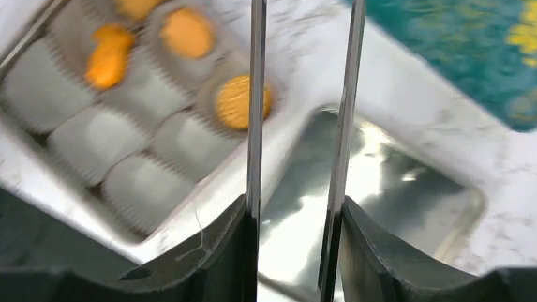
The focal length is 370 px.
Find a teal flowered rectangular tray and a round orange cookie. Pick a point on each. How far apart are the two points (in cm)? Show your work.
Teal flowered rectangular tray: pixel (515, 52), depth ≈ 32.0 cm
Round orange cookie: pixel (188, 36), depth ≈ 30.1 cm
Difference across the image ≈ 28.2 cm
Depth difference = 32.0 - 30.1 = 1.9 cm
Distance = sqrt(difference across the image^2 + depth difference^2) = sqrt(28.2^2 + 1.9^2) = 28.3 cm
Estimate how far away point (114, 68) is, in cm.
29.4
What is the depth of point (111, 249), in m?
0.36
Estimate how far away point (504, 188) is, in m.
0.35
